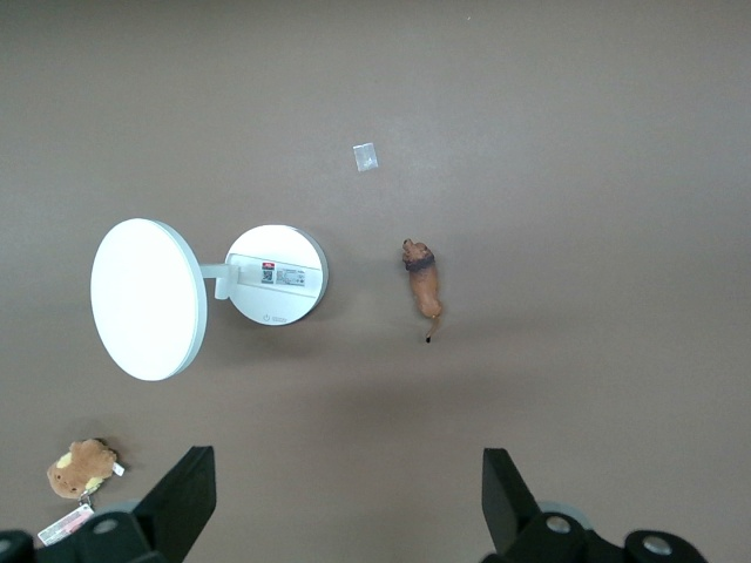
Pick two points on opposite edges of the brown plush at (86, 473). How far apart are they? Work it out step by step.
Real size ≈ 5.8 cm
Edge pixels: (66, 454), (99, 486)
Apparent size = √((99 − 66)² + (486 − 454)²) = 46 px
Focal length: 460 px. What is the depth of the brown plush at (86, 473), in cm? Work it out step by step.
Distance from the camera = focal length × real size ÷ apparent size = 460 × 5.8 ÷ 46 = 58.0 cm
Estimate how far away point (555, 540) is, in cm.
9.8
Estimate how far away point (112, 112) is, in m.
0.550
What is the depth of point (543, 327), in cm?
54.8
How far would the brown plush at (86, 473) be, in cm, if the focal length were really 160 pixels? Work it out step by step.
Distance from the camera = focal length × real size ÷ apparent size = 160 × 5.8 ÷ 46 = 20.2 cm
